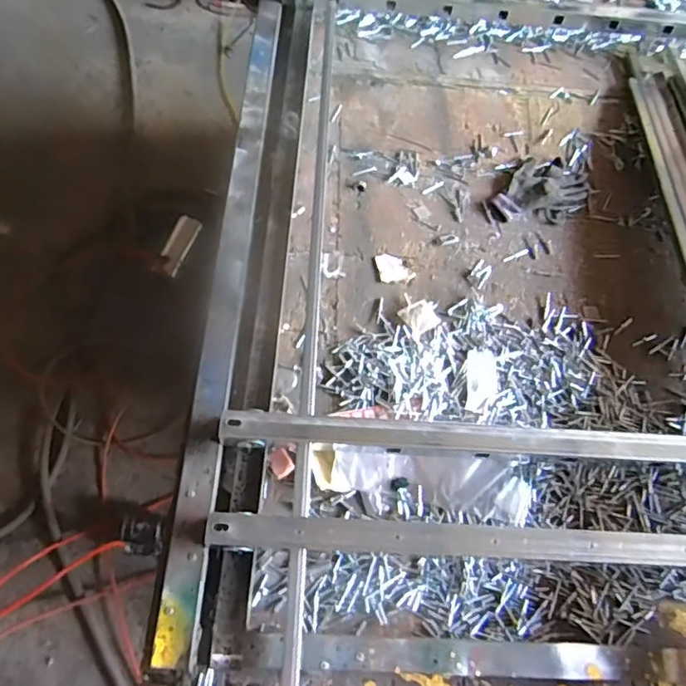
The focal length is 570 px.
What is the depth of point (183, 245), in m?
1.765
